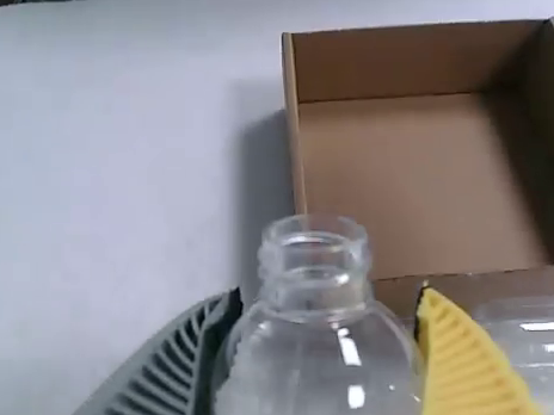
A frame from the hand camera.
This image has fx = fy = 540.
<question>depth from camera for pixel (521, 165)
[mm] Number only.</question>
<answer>312</answer>
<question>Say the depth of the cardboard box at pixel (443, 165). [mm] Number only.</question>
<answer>316</answer>
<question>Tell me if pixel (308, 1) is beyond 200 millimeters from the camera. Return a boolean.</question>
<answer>true</answer>
